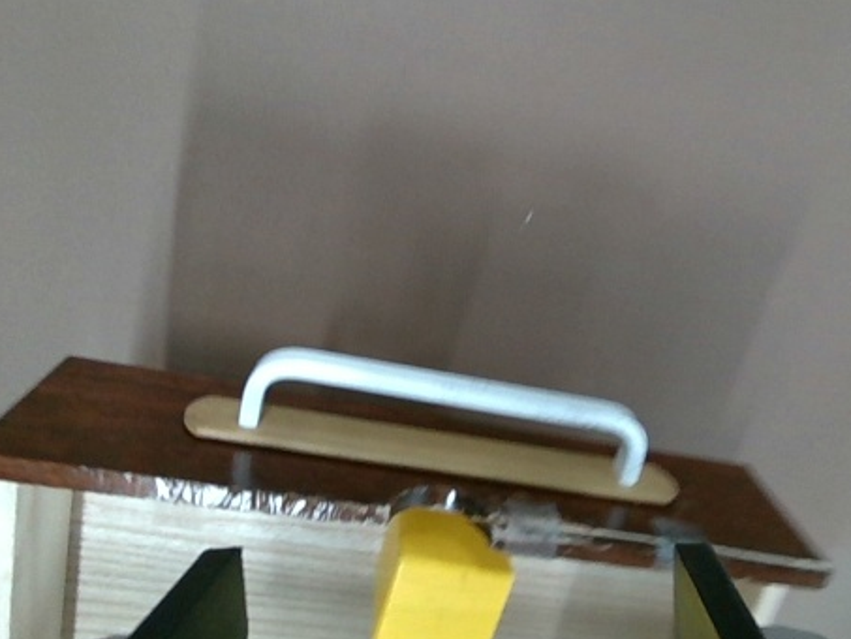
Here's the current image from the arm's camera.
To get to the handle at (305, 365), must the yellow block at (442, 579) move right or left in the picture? left
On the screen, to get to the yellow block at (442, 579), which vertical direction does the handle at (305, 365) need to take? down
